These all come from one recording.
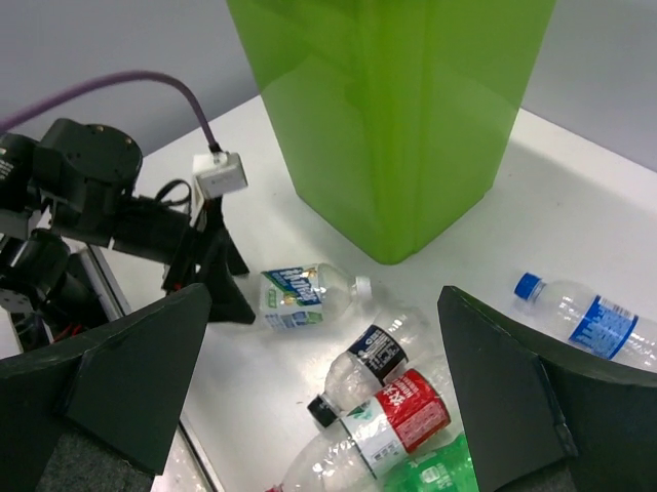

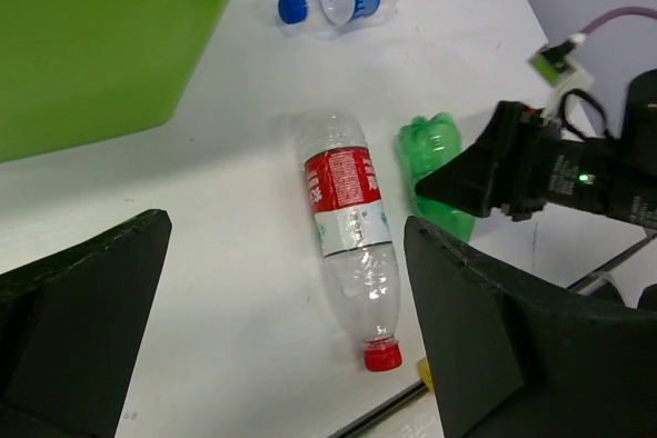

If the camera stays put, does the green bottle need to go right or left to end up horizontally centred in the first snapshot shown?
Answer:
left
